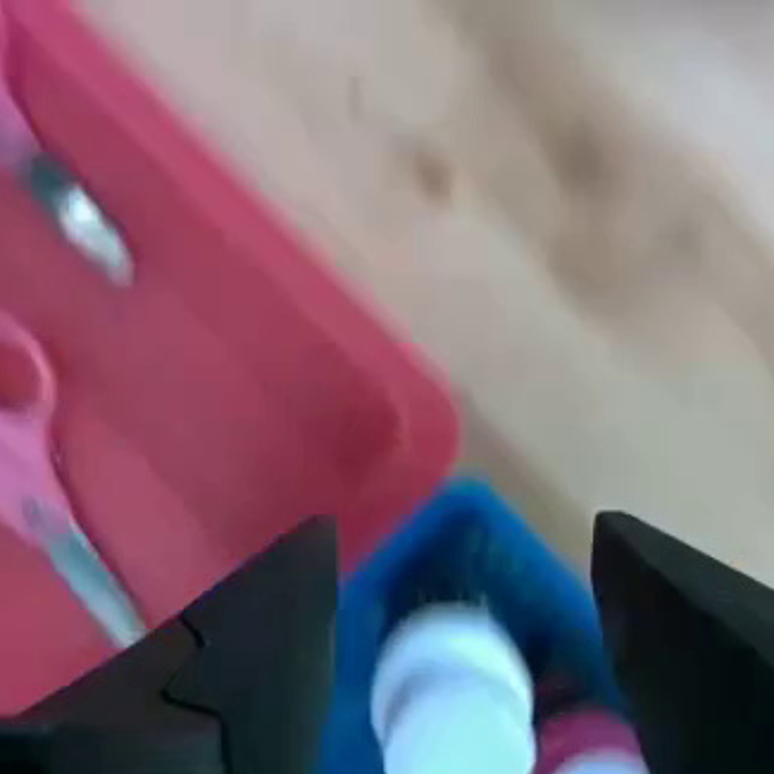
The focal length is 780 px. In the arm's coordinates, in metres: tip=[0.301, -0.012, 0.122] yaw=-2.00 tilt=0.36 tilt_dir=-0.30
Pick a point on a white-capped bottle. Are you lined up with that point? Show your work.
White-capped bottle: at (444, 713)
Going straight down, the gripper lands at: (469, 505)
Error right in the picture ≈ -0.006 m
Error up in the picture ≈ -0.032 m
Picture right, in the arm's axes = (cos(yaw), sin(yaw)) = (cos(-2.00), sin(-2.00)) = (-0.416, -0.909)
Picture up, in the arm's axes = (-sin(yaw), cos(yaw)) = (0.909, -0.416)
Move = error right × picture right + error up × picture up = -0.006 × (-0.416, -0.909) + (-0.032) × (0.909, -0.416) = (-0.027, 0.019) m
Target = tip + move = (0.301, -0.012) + (-0.027, 0.019) = (0.274, 0.007) m
Distance to move = √((-0.027)² + 0.019²) = 0.033 m
Lined up (within 0.02 m)? 0.033 ≥ 0.02, so no
